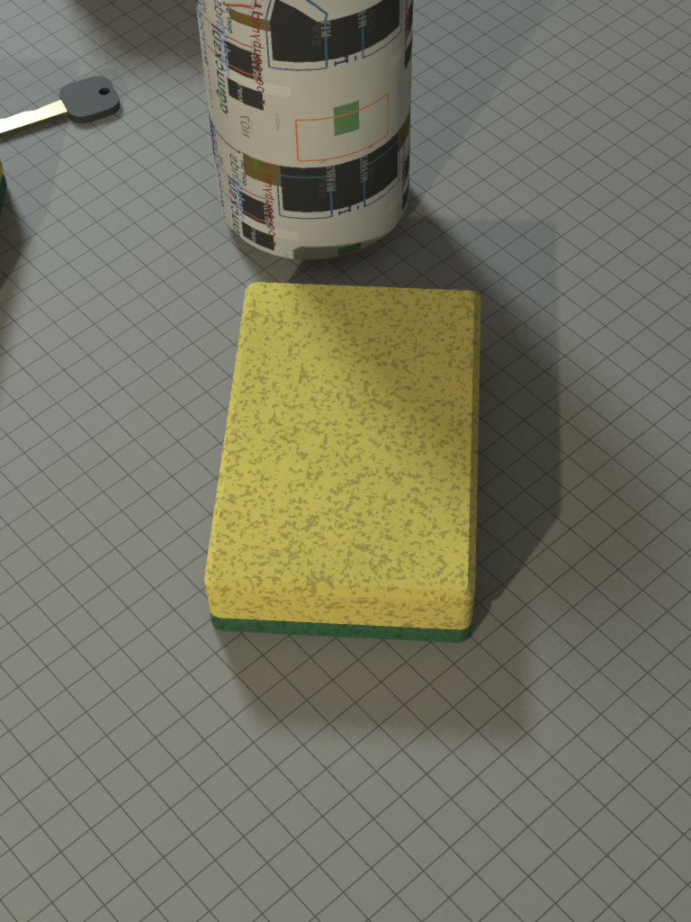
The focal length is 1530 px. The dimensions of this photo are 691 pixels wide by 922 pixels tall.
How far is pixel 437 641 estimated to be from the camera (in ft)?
1.341

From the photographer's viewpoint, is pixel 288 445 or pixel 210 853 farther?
pixel 288 445

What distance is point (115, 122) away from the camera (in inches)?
21.08

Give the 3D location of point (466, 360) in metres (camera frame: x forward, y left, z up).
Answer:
(0.437, -0.035, 0.029)

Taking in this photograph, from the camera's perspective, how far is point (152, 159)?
1.718ft

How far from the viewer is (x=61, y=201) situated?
0.512m

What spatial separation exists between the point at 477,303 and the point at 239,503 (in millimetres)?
98

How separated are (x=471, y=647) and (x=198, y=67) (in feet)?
0.836

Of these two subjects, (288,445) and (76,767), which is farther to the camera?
(288,445)

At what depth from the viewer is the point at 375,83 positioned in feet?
1.438

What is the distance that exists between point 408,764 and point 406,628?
0.037 meters

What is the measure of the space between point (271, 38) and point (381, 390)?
101mm

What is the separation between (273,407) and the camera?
42.8 centimetres

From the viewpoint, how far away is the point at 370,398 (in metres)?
0.429

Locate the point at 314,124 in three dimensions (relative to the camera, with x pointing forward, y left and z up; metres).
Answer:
(0.441, 0.009, 0.097)

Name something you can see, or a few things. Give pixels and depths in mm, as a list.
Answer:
- key (72, 103): 536 mm

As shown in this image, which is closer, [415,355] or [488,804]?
[488,804]

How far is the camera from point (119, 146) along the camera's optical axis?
528 millimetres
